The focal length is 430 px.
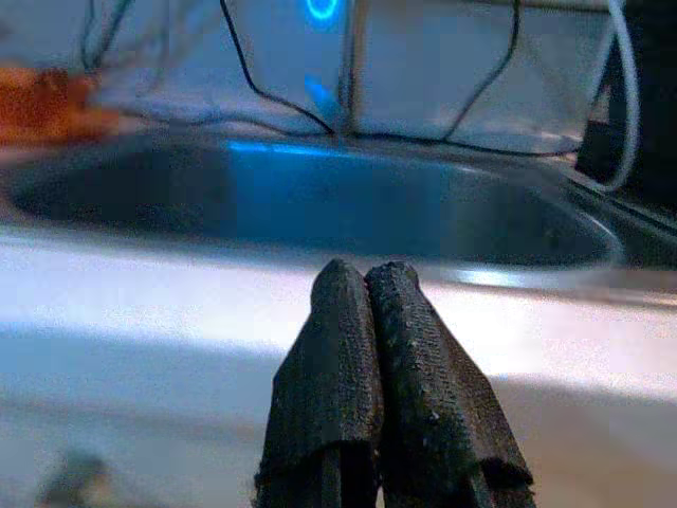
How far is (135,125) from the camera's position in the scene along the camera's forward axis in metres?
0.578

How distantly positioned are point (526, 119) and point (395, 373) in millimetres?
608

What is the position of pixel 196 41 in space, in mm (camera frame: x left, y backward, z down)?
(198, -593, -287)

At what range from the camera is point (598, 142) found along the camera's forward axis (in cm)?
44.0

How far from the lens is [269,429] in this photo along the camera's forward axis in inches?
2.47

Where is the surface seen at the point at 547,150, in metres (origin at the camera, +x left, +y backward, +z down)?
(-0.292, -0.586, -0.132)

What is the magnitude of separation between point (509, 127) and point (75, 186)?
0.532 metres

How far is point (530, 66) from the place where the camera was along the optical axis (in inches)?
21.83

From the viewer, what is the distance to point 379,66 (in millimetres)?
574

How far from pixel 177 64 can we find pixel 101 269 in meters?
0.530

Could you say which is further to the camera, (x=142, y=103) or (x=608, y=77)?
(x=142, y=103)

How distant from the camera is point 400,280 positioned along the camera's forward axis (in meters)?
0.085

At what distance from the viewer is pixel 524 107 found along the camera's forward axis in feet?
1.894

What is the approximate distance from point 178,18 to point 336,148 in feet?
0.947

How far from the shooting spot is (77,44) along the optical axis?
593 millimetres

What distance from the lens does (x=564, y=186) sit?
0.420 meters

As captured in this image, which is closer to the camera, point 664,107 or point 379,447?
point 379,447

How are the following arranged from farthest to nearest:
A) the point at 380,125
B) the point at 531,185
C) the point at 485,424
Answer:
the point at 380,125
the point at 531,185
the point at 485,424

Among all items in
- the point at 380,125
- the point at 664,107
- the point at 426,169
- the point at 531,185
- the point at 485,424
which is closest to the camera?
the point at 485,424

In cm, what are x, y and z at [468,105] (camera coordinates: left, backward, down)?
(-17.9, -58.0, -19.3)

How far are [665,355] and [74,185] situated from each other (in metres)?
0.453

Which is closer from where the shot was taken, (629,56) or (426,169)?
(629,56)

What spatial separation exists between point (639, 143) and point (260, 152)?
401 mm
